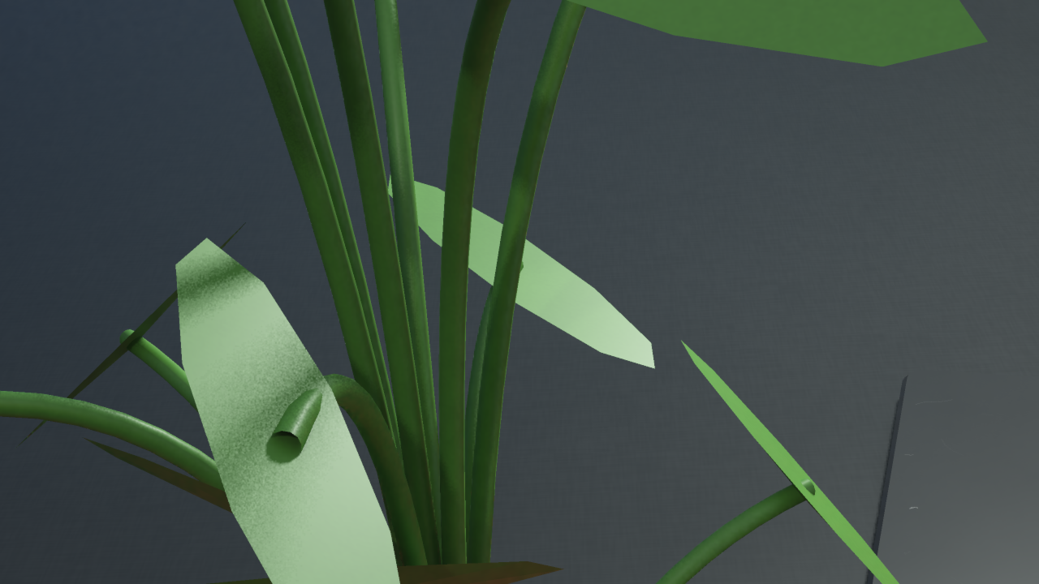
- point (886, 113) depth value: 116.0cm
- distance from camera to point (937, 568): 68.6cm
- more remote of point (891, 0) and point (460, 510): point (460, 510)
